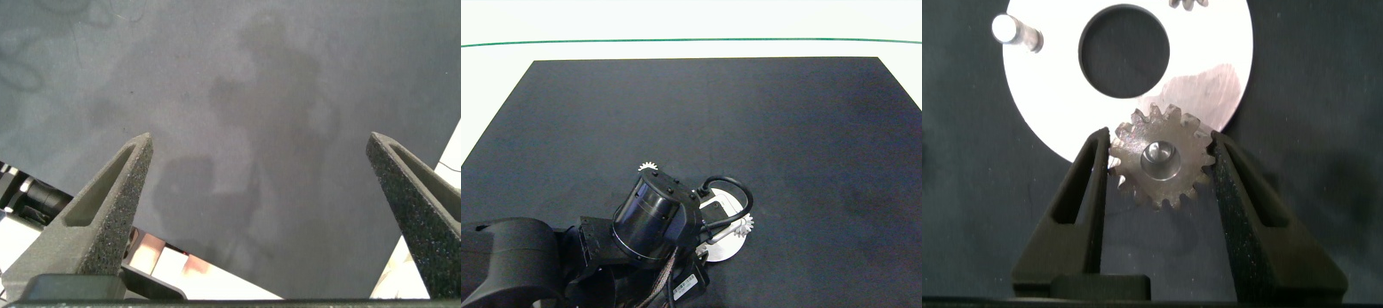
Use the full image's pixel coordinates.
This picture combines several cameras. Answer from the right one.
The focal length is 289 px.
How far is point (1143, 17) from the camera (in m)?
0.16
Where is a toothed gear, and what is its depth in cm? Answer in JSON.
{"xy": [1161, 156], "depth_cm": 11.5}
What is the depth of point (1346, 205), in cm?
16.9
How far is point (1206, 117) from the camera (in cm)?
15.7
